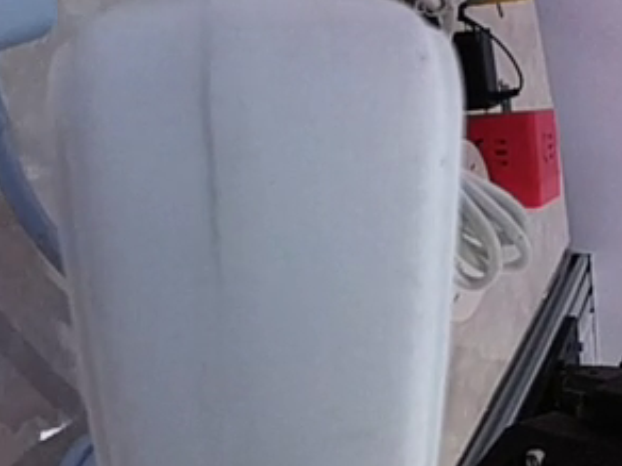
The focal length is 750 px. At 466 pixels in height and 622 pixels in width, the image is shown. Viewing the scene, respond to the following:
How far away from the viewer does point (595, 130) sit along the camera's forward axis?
758 millimetres

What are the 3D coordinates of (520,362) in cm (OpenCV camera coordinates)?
(17.8, 10.9, 61.7)

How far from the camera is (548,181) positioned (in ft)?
1.511

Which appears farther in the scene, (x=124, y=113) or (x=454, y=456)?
(x=454, y=456)

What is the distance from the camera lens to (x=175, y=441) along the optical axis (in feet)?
0.208

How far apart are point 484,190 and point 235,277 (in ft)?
0.993

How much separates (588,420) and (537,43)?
553 mm

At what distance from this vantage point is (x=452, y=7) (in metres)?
0.347

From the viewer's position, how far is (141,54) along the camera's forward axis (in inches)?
2.14

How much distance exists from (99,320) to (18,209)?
141 millimetres

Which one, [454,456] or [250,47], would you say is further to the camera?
[454,456]

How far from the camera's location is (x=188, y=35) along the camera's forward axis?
0.055 m

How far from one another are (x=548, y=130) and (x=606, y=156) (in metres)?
0.342

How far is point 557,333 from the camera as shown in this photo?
0.686 m

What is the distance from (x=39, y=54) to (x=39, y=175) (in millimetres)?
36

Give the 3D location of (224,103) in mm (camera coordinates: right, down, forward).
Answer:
(-6, -10, 56)

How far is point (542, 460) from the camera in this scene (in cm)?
18.3

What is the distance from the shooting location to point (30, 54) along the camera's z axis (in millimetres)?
206

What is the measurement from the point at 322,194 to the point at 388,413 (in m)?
0.020

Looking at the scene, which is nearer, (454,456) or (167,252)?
(167,252)

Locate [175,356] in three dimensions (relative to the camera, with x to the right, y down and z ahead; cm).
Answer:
(-1.1, 1.0, 6.1)
